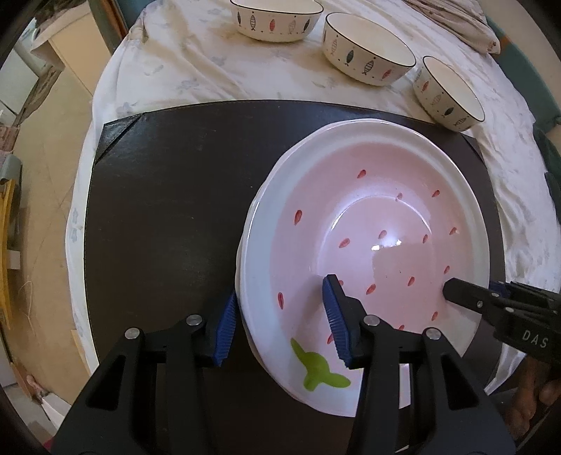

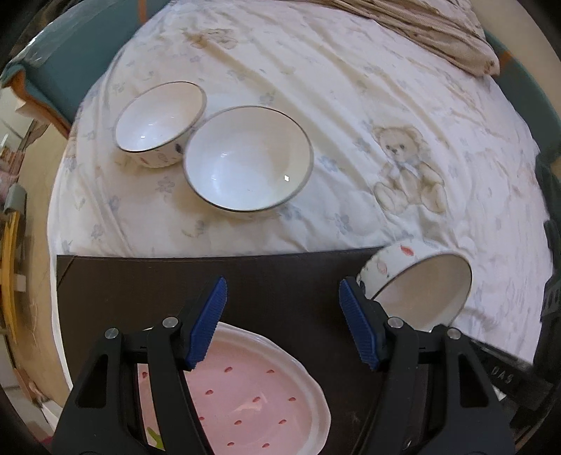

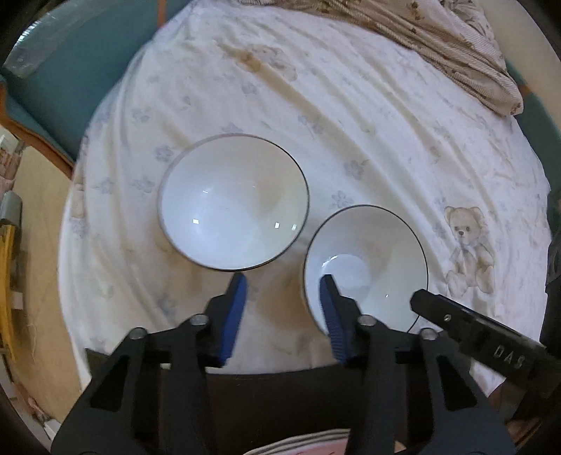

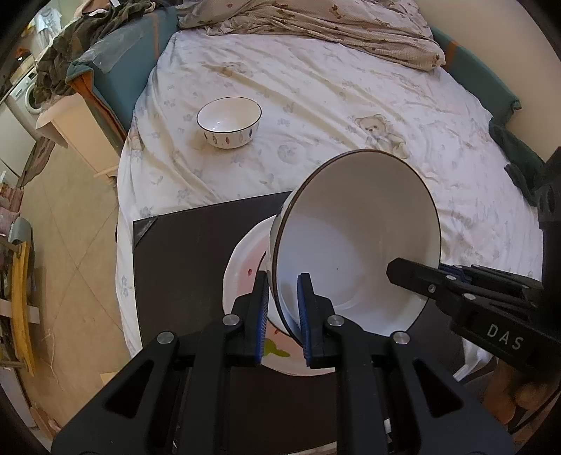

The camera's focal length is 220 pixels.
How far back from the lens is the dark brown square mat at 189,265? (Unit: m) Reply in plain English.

In this image, the depth of the dark brown square mat at 189,265 is roughly 0.274 m.

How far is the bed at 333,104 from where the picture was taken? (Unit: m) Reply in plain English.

The image puts the bed at 333,104 at a depth of 0.435 m.

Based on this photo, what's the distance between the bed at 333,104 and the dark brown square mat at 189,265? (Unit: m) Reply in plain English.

In the real scene, the bed at 333,104 and the dark brown square mat at 189,265 are separated by 0.445 m, point to point.

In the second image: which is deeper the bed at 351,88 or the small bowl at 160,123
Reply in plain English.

Of the bed at 351,88 and the small bowl at 160,123, the one farther from the camera is the bed.

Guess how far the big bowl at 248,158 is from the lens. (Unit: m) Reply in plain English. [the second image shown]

From the lens, the big bowl at 248,158 is about 0.230 m away.

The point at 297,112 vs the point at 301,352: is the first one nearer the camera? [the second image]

No

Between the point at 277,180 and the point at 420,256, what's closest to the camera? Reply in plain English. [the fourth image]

Of the point at 420,256 and the point at 277,180, the one nearer the lens is the point at 420,256.

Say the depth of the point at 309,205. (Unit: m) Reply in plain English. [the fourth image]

From the lens, the point at 309,205 is about 0.124 m away.

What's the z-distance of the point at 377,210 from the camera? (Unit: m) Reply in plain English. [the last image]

The estimated depth of the point at 377,210 from the camera is 0.135 m.

